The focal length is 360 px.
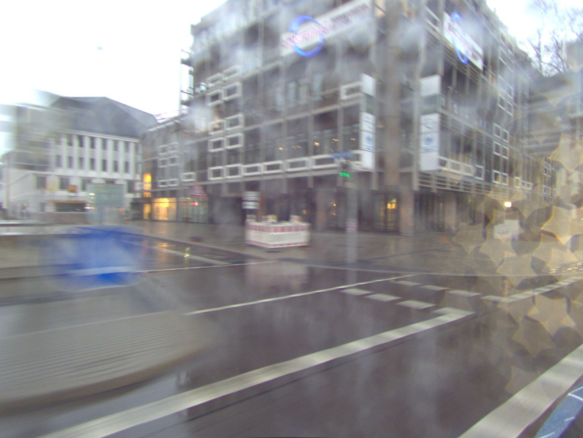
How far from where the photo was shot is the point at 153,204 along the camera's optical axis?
4951 cm

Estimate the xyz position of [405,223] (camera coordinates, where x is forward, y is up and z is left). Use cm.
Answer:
(2402, -31, -755)

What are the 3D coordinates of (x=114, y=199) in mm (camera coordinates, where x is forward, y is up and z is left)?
(37344, 1934, 18333)

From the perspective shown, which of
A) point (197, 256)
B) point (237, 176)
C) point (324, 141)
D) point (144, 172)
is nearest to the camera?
point (197, 256)

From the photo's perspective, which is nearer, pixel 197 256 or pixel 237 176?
pixel 197 256

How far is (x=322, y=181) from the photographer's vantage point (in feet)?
82.6

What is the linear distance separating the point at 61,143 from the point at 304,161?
45399 mm

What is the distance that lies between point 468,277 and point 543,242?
46.6 ft

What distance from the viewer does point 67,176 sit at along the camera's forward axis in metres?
54.5

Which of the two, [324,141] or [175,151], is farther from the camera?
[175,151]

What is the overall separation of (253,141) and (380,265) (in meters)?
21.5

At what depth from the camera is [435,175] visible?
22.8 m

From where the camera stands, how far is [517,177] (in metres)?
37.1

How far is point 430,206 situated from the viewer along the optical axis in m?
38.1

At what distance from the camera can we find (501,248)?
54.7 feet

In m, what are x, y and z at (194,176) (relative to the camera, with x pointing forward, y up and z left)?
(35.12, 3.97, 9.47)

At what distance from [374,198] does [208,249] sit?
2182 centimetres

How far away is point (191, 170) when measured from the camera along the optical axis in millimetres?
37581

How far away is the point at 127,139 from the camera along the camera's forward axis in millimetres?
59824

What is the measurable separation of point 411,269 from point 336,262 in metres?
2.41

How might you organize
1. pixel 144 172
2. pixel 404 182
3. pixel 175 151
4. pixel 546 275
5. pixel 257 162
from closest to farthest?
1. pixel 546 275
2. pixel 404 182
3. pixel 257 162
4. pixel 175 151
5. pixel 144 172

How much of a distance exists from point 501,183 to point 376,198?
443 inches

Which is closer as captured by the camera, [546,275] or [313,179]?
[546,275]
